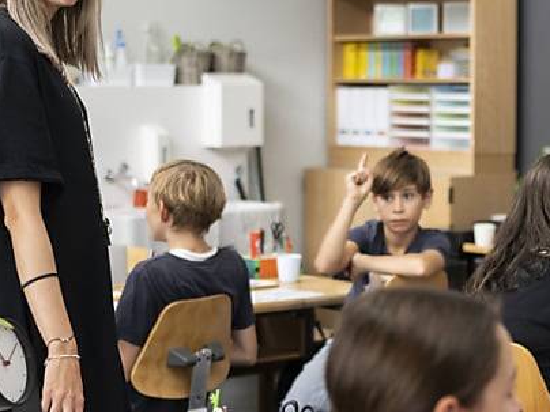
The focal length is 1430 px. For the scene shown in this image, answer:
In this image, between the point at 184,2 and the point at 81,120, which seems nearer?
the point at 81,120

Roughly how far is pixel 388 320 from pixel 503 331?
0.12 meters

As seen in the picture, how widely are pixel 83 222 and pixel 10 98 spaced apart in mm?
253

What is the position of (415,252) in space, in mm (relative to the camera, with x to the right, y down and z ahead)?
(489, 161, 4953)

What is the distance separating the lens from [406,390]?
1.33 meters

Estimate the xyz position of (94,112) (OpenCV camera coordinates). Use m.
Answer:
(-0.86, -0.45, 6.87)

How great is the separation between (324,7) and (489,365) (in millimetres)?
6939

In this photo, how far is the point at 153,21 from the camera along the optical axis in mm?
7347

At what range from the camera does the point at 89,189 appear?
248 centimetres

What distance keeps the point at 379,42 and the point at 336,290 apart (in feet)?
10.9

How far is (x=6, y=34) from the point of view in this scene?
2.37m

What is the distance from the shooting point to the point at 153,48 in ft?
23.9

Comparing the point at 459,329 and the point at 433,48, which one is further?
the point at 433,48

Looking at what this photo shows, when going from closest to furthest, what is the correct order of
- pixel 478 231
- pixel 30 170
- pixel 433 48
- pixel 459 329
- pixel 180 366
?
1. pixel 459 329
2. pixel 30 170
3. pixel 180 366
4. pixel 478 231
5. pixel 433 48

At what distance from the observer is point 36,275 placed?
2.34 meters

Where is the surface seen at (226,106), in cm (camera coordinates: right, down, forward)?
(-24, -50, 727)

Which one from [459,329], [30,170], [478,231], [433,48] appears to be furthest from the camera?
[433,48]

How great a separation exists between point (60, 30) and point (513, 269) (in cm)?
117

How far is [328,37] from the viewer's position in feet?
26.6

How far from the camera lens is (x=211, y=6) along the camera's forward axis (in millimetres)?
7594

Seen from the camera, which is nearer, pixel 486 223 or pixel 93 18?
pixel 93 18

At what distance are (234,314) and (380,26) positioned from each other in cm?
391

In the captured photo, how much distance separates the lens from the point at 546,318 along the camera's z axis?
119 inches
